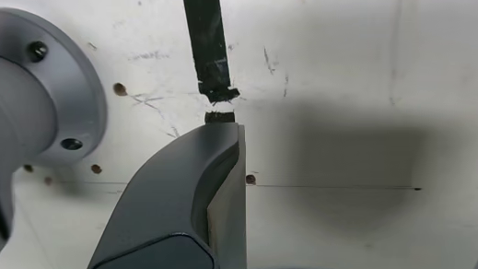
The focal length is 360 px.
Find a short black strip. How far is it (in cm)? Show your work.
Location: (209, 76)
Edge pixels: (188, 28), (222, 22)
Size in the image = sqrt((222 - 188)^2 + (28 - 22)^2) = 35 px
Real size: about 2.0 cm
Depth = focal length * real size / size in the image = 360 * 2.0 / 35 = 20.6 cm
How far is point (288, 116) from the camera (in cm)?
22.1
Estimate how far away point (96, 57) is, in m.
0.223
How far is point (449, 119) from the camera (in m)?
0.205
